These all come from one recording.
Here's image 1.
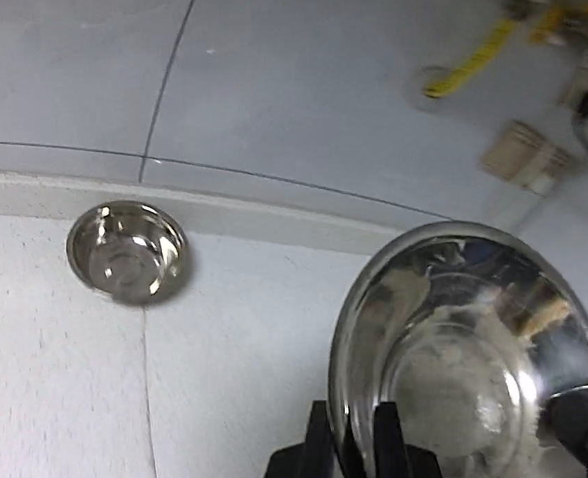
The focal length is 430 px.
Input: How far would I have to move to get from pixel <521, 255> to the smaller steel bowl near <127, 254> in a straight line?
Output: 355 mm
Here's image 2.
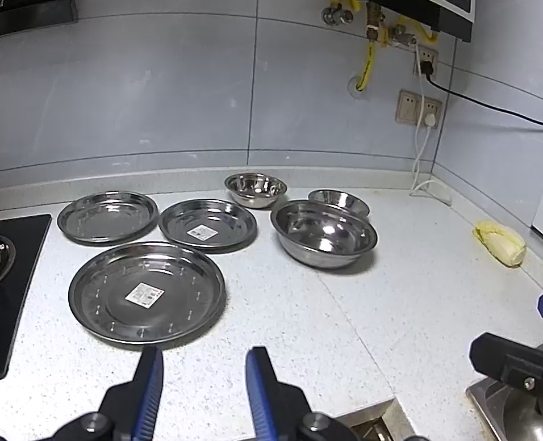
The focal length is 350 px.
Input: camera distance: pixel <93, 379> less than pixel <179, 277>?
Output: yes
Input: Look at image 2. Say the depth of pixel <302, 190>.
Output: 790 mm
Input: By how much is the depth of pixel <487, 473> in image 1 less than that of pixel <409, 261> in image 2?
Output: 457 mm
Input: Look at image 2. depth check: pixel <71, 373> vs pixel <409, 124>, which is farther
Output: pixel <409, 124>
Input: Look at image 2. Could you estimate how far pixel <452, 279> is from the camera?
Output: 560 mm
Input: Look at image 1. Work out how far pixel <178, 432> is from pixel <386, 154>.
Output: 351 mm
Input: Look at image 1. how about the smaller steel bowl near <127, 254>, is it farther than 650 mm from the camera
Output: no
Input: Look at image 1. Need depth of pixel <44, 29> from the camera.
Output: 276 mm
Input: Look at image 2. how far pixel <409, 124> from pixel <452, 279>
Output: 453 mm
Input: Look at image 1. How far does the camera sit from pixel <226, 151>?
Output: 420 mm
